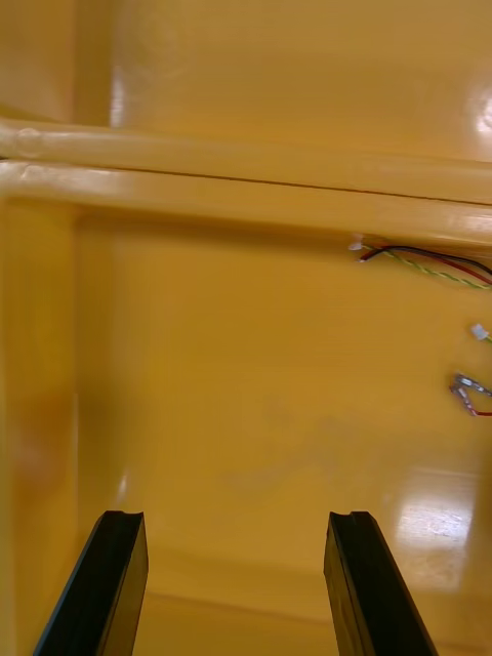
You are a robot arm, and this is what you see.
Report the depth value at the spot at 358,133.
About 8.4 in
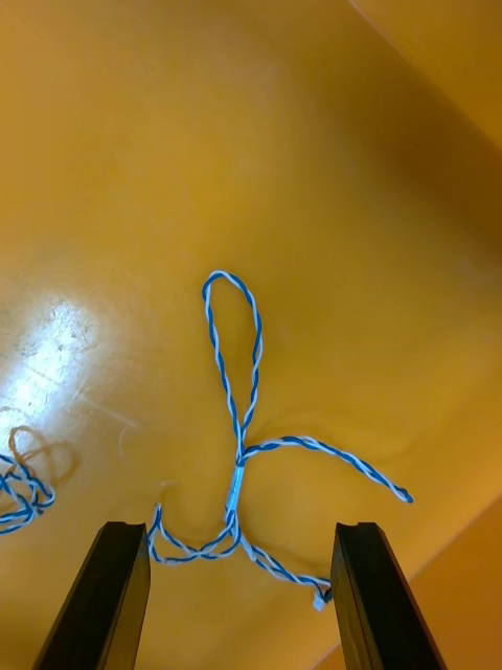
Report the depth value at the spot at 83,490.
About 6.4 in
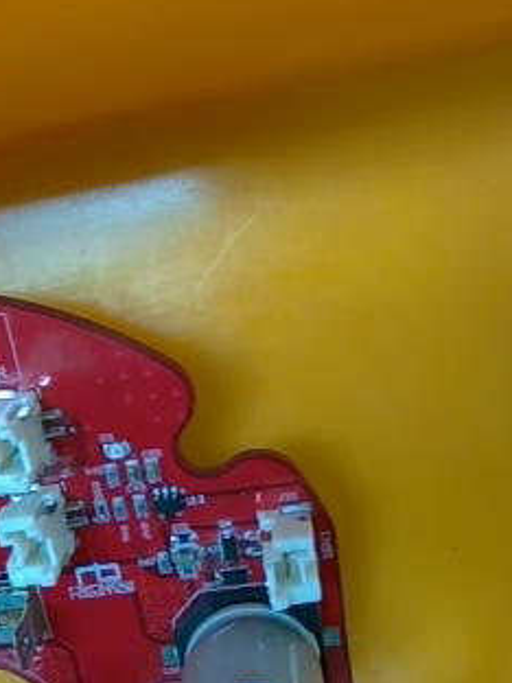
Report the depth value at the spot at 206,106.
About 3.9 in
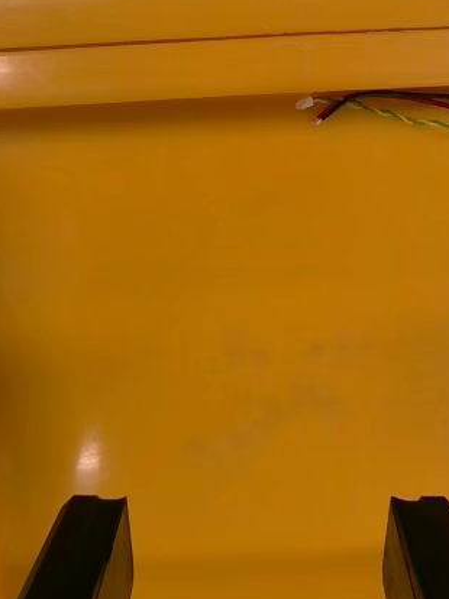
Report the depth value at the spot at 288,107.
About 8.5 in
